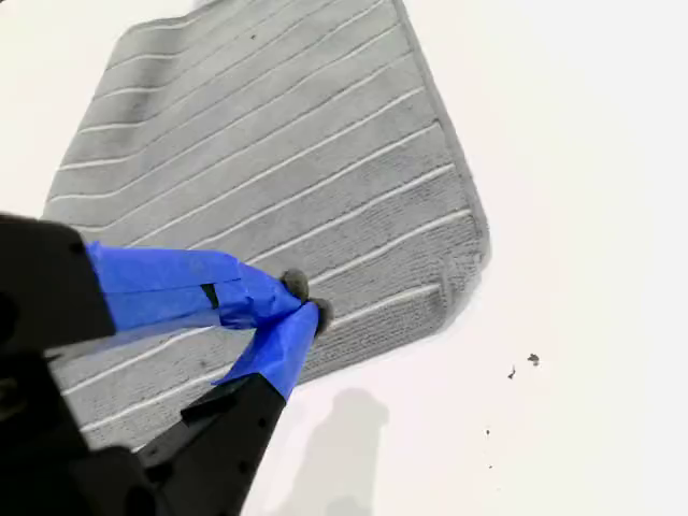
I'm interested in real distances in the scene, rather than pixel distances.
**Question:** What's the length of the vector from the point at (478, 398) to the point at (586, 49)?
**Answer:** The estimated distance from the point at (586, 49) to the point at (478, 398) is 152 mm.

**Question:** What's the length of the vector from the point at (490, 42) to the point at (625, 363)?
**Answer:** The estimated distance from the point at (625, 363) to the point at (490, 42) is 156 mm.

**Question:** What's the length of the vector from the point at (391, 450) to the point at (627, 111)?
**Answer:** The estimated distance from the point at (627, 111) to the point at (391, 450) is 158 mm.

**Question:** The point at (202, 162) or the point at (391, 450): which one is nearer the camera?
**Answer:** Checking the point at (202, 162) against the point at (391, 450), the one with less depth is the point at (391, 450).

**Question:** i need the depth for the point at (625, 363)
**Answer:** The distance from the camera to the point at (625, 363) is 158 mm.

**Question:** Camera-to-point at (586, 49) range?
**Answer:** Looking through the camera, the point at (586, 49) is about 206 mm away.

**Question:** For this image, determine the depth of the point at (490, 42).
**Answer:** Along the camera's viewing axis, the point at (490, 42) is 231 mm out.

